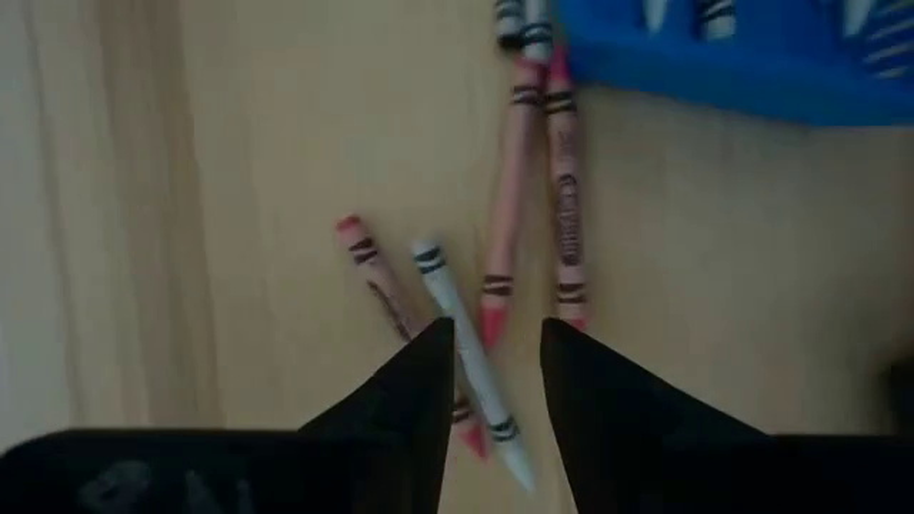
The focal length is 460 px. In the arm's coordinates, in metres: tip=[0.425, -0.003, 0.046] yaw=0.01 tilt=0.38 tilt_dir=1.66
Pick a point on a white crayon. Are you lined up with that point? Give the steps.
White crayon: at (473, 351)
Where the gripper would land: (495, 323)
Gap right in the image ≈ -0.007 m
Gap up in the image ≈ -0.009 m
Image right, in the arm's axes = (cos(yaw), sin(yaw)) = (cos(0.01), sin(0.01)) = (1.000, 0.010)
Image up, in the arm's axes = (-sin(yaw), cos(yaw)) = (-0.010, 1.000)
Move = gap right × image right + gap up × image up = -0.007 × (1.000, 0.010) + (-0.009) × (-0.010, 1.000) = (-0.007, -0.009) m
Goal = tip + move = (0.425, -0.003) + (-0.007, -0.009) = (0.418, -0.012) m
Distance to move = √((-0.007)² + (-0.009)²) = 0.011 m
Lined up (within 0.02 m)? 0.011 < 0.02, so yes
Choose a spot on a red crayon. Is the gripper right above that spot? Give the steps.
Red crayon: at (374, 271)
Where the gripper would land: (495, 323)
Gap right in the image ≈ -0.039 m
Gap up in the image ≈ 0.017 m
Image right, in the arm's axes = (cos(yaw), sin(yaw)) = (cos(0.01), sin(0.01)) = (1.000, 0.010)
Image up, in the arm's axes = (-sin(yaw), cos(yaw)) = (-0.010, 1.000)
Move = gap right × image right + gap up × image up = -0.039 × (1.000, 0.010) + 0.017 × (-0.010, 1.000) = (-0.039, 0.017) m
Goal = tip + move = (0.425, -0.003) + (-0.039, 0.017) = (0.386, 0.014) m
Distance to move = √((-0.039)² + 0.017²) = 0.043 m
Lined up (within 0.02 m)? 0.043 ≥ 0.02, so no
